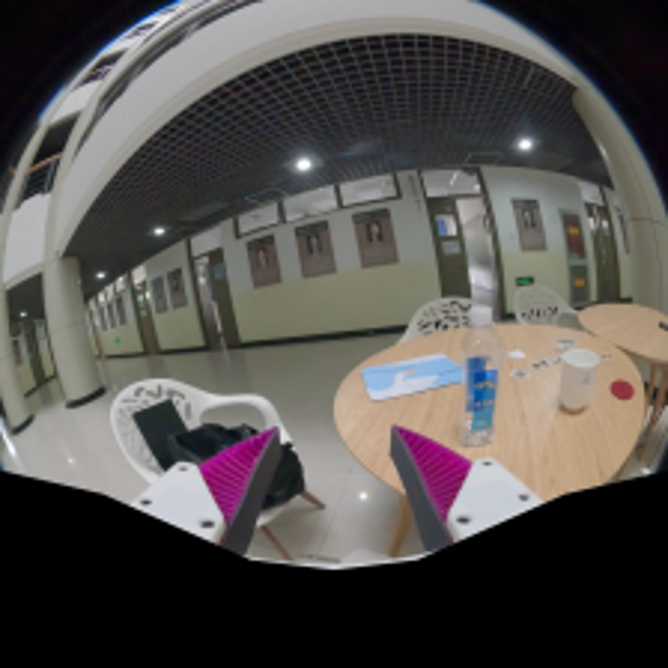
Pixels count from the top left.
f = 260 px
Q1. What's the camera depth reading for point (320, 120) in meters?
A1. 1.88 meters

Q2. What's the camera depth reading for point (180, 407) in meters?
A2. 0.91 meters

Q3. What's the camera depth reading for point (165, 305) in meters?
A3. 5.22 meters

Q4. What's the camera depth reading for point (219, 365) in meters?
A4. 4.19 meters

